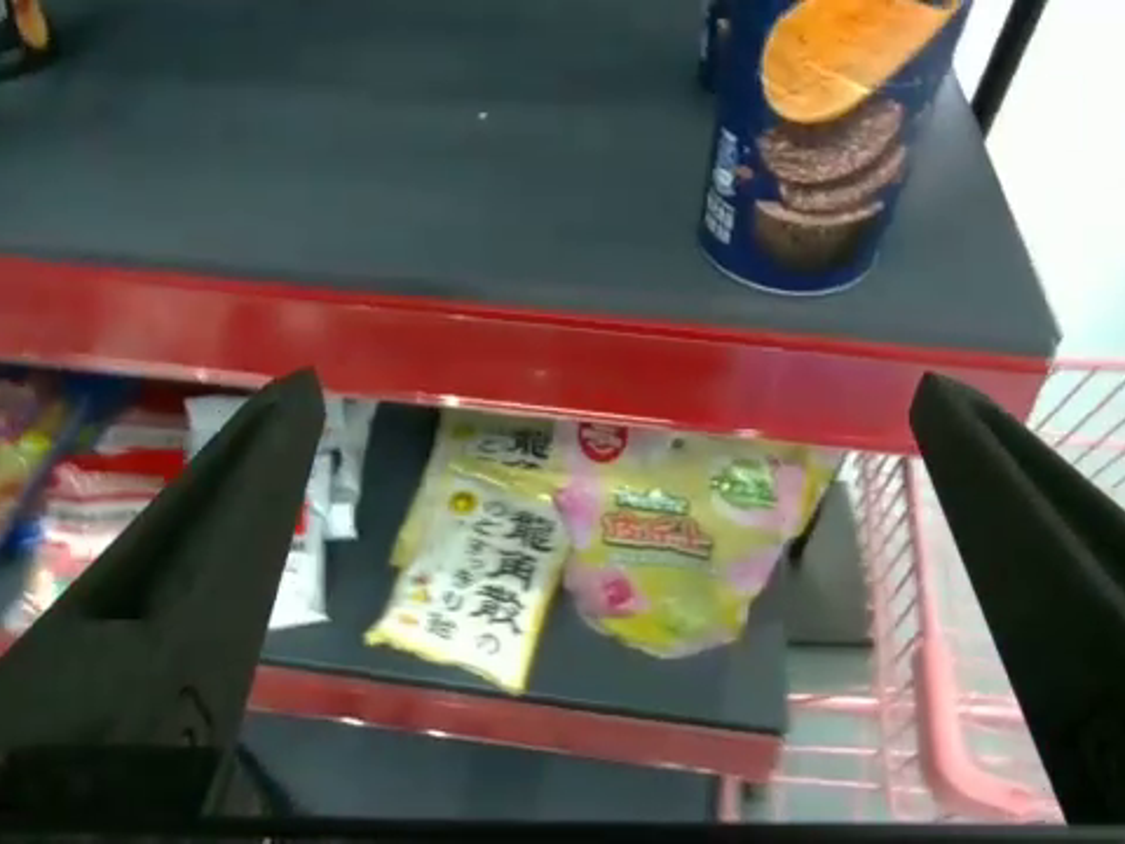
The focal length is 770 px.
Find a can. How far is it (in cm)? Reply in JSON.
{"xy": [830, 62], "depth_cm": 20.9}
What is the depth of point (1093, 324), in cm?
166.9
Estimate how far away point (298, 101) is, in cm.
36.9
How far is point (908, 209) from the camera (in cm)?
29.6
